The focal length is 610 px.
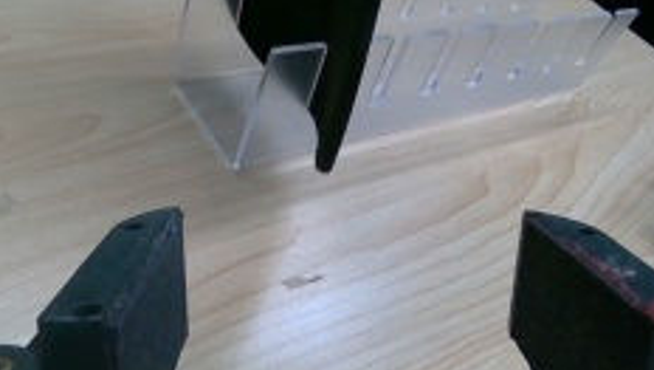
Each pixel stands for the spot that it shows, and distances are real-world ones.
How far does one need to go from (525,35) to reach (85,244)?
259 mm

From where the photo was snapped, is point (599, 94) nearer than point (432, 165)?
No

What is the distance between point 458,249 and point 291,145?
0.095 m

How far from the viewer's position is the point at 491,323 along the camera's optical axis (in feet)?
0.898

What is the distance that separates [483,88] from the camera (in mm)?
369

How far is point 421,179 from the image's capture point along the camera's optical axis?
327mm

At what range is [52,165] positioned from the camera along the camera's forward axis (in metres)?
0.248

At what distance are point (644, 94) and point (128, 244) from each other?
0.504 meters

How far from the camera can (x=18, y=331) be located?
19.5cm

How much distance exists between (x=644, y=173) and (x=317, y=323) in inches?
11.05

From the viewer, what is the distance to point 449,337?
0.259 metres

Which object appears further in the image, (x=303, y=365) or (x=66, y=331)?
(x=303, y=365)

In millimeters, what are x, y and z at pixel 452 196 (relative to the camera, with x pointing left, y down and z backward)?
(-65, 6, -325)

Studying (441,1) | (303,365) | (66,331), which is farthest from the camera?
(441,1)

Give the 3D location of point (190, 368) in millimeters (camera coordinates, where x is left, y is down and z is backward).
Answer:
(48, 64, -208)

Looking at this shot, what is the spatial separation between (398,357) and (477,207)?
4.44 inches

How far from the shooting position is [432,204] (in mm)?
315

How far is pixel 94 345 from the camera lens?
2.68 inches

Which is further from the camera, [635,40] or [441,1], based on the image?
[635,40]

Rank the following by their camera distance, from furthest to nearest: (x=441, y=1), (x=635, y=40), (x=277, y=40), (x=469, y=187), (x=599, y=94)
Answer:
(x=635, y=40) → (x=599, y=94) → (x=441, y=1) → (x=469, y=187) → (x=277, y=40)

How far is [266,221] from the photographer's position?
267 mm

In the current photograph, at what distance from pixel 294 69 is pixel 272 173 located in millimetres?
57

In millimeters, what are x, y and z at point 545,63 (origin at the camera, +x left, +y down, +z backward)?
(-136, -75, -395)
